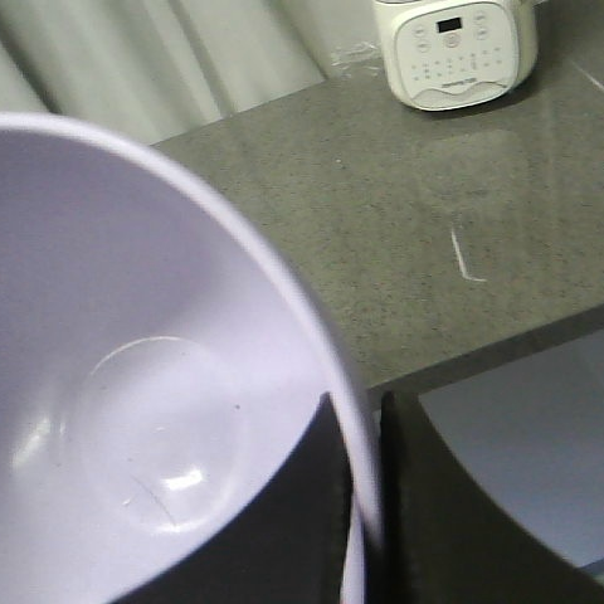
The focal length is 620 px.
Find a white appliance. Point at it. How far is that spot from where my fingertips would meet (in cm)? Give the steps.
Where the fingertips would meet: pixel (369, 439), depth ≈ 12.0 cm
White appliance: pixel (453, 53), depth ≈ 76.4 cm
Ahead = object depth − fingertip depth = 76.4 − 12.0 = 64.4 cm
Right of the fingertips ≈ 10.3 cm
Down from the fingertips ≈ -31.0 cm
Distance = √(ahead² + right² + down²) = √(64.4² + 10.3² + (-31.0)²) = 72.2 cm
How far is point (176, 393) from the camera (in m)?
0.165
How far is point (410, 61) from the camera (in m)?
0.782
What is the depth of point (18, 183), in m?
0.137
